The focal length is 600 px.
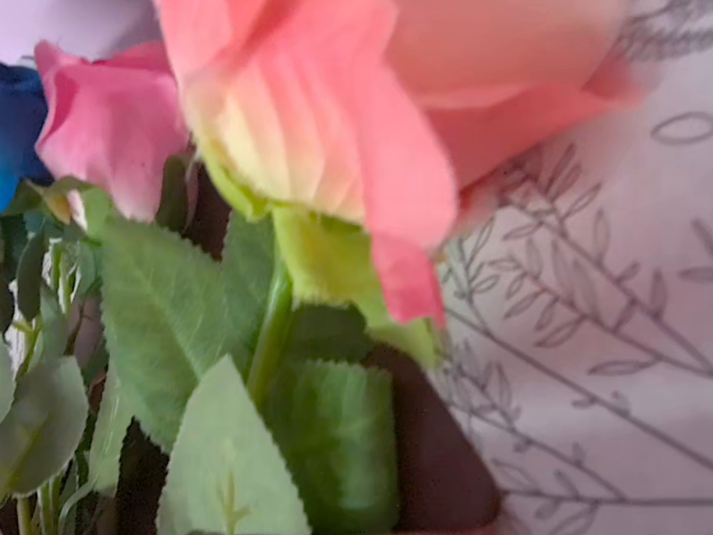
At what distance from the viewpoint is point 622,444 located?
86 millimetres

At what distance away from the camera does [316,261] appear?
0.102m

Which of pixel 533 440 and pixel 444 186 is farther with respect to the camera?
pixel 533 440

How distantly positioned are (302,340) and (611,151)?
0.209ft

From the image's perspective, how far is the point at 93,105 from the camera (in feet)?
0.551

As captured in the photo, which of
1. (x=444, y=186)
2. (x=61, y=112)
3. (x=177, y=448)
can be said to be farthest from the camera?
(x=61, y=112)

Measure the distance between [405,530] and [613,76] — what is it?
0.079m

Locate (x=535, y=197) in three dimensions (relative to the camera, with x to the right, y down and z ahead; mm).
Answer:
(29, -11, 102)

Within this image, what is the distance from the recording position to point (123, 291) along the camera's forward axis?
0.135m

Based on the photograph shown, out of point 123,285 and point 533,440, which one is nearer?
point 533,440

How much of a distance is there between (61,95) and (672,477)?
167mm

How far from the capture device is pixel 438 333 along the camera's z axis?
4.42 inches

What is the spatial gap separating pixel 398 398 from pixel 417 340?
1.3 cm

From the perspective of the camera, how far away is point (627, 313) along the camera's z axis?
0.088 metres

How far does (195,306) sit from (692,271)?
94 mm

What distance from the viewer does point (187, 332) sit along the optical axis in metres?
0.133

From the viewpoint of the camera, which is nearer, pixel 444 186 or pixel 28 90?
pixel 444 186

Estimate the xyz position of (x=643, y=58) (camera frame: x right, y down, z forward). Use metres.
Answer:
(0.041, -0.029, 0.092)

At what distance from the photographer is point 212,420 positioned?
0.385ft

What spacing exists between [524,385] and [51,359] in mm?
158

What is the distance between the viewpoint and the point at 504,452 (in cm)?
9.9

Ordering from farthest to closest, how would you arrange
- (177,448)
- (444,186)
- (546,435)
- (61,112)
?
(61,112) > (177,448) > (546,435) > (444,186)

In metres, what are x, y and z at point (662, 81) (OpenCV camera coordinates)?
(0.043, -0.025, 0.090)
